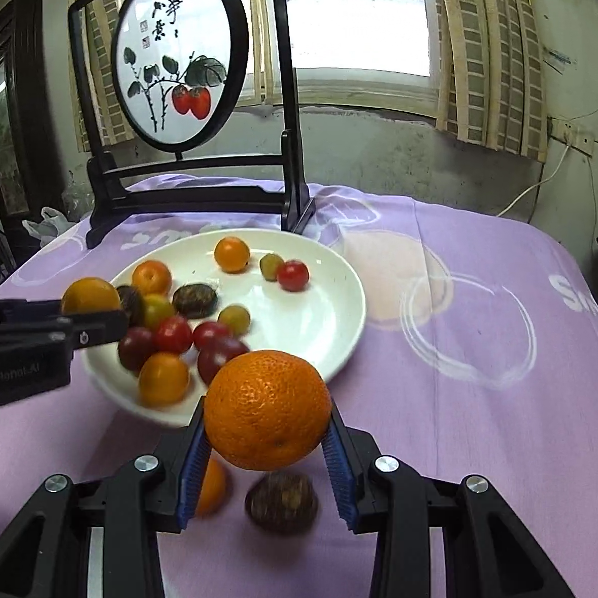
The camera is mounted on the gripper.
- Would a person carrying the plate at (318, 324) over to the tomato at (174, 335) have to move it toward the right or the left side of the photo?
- left
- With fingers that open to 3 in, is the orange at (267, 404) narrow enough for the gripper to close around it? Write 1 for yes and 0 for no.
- 1
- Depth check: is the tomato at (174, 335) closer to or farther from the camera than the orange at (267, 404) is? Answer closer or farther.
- farther
